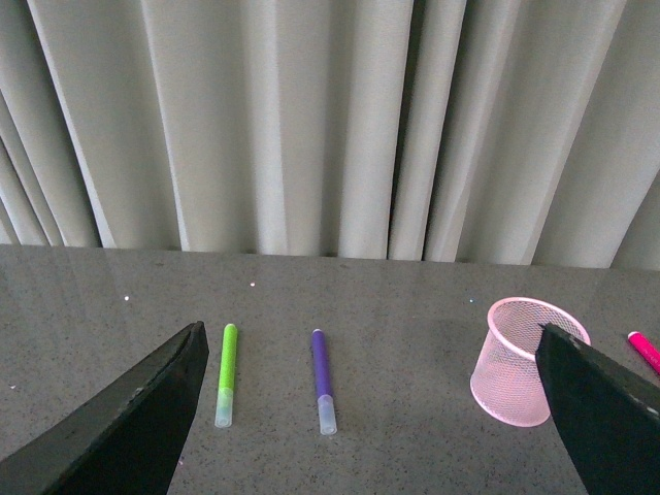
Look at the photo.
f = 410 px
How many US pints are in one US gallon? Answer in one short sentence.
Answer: There are 8 US pints in one US gallon.
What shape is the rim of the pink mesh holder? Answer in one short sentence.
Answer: The rim of the pink mesh holder is round.
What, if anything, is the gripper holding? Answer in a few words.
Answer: Nothing at all
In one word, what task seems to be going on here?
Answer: Tidying
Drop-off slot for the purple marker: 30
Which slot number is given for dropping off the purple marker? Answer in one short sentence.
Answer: The purple marker goes in slot 30.
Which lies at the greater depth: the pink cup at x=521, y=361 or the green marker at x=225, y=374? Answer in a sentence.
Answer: Of the two, the pink cup at x=521, y=361 and the green marker at x=225, y=374, the farther is the green marker.
